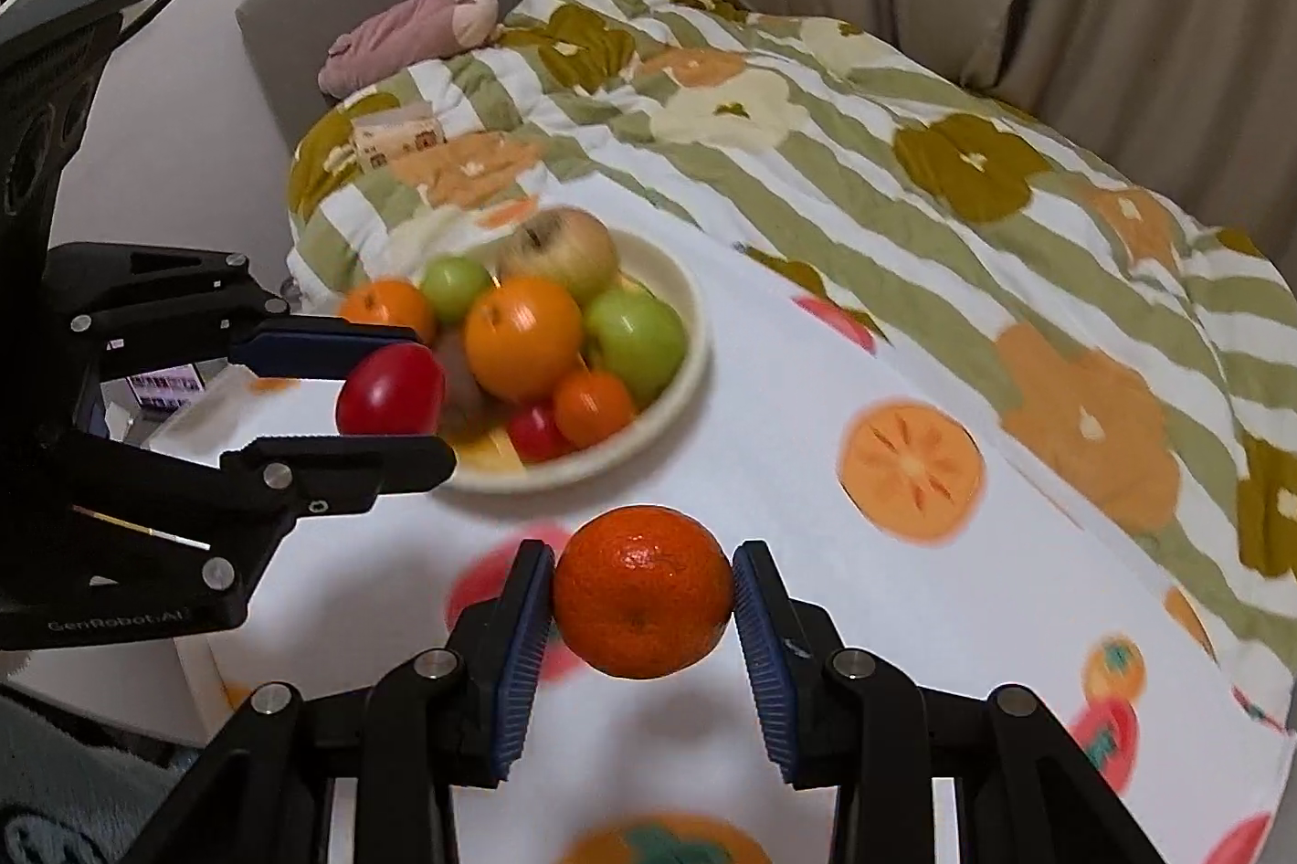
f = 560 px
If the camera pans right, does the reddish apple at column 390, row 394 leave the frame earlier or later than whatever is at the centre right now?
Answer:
earlier
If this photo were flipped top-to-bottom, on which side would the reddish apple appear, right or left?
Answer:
left
